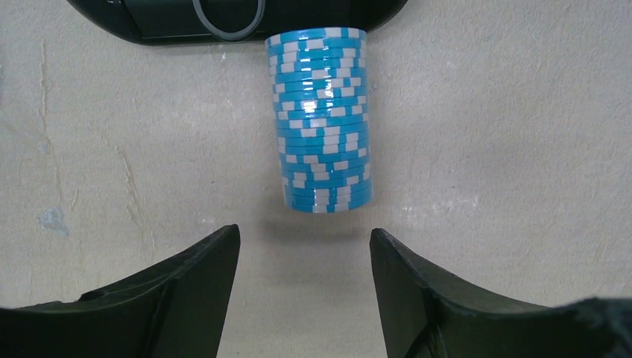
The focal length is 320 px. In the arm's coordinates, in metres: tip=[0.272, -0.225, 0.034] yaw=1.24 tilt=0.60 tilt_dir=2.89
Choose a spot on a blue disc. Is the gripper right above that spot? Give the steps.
Blue disc: at (347, 33)
Where the gripper would land: (308, 215)
Offset right in the picture ≈ 0.017 m
Offset up in the picture ≈ 0.083 m
Picture right, in the arm's axes = (cos(yaw), sin(yaw)) = (cos(1.24), sin(1.24)) = (0.325, 0.946)
Picture up, in the arm's axes = (-sin(yaw), cos(yaw)) = (-0.946, 0.325)
Move = offset right * picture right + offset up * picture up = 0.017 * (0.325, 0.946) + 0.083 * (-0.946, 0.325) = (-0.073, 0.043) m
New position = tip + move = (0.272, -0.225) + (-0.073, 0.043) = (0.199, -0.182) m
Distance to move = sqrt((-0.073)^2 + 0.043^2) = 0.085 m
Lined up (within 0.02 m)? 0.085 >= 0.02, so no
